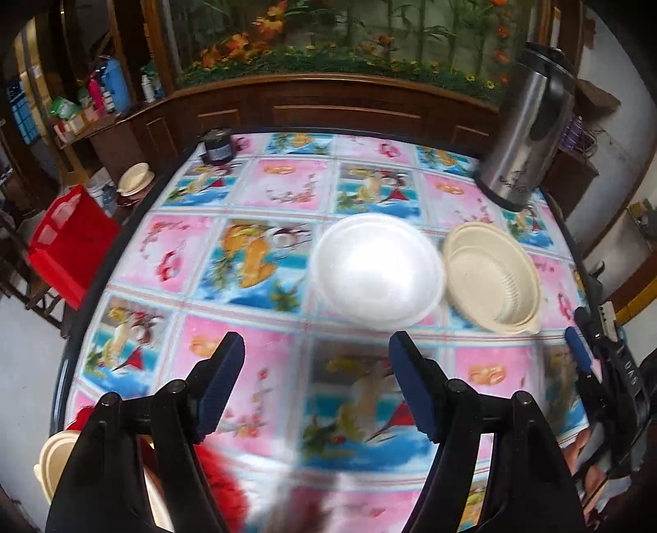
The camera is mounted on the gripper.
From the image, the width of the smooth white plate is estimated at 131 mm.
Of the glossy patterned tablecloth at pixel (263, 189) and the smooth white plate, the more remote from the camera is the glossy patterned tablecloth.
